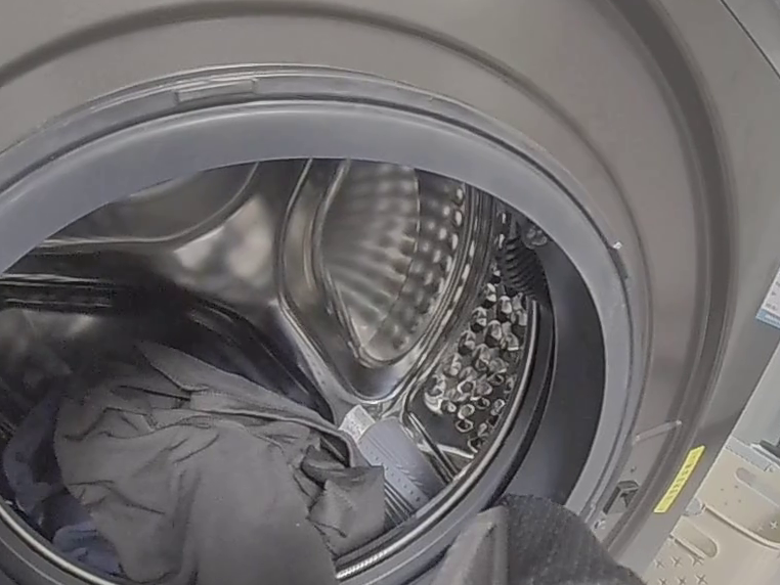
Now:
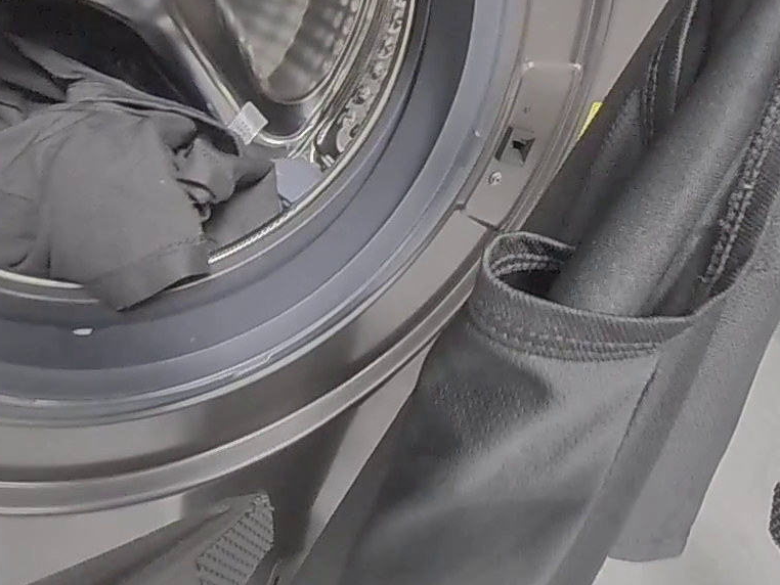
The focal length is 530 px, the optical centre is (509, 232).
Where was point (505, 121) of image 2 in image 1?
[615, 483]
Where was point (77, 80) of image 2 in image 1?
[201, 390]
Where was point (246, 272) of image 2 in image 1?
out of view
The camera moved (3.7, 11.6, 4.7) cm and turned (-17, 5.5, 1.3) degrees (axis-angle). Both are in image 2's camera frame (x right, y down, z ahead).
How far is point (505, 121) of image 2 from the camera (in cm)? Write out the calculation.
In image 1: (615, 483)
Lens distortion: too large to triangulate
Estimated depth ~ 28.4 cm
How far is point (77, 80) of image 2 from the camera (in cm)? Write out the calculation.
In image 1: (201, 390)
Lens distortion: too large to triangulate
Estimated depth ~ 27.8 cm
